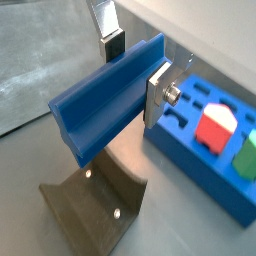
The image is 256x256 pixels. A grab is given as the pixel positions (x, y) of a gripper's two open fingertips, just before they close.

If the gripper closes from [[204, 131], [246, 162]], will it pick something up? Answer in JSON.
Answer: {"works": false, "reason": "finger_hits_object"}

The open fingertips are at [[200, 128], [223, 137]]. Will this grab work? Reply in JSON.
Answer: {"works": false, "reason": "too_narrow"}

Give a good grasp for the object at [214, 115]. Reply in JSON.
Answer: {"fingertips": [[195, 117], [233, 144]]}

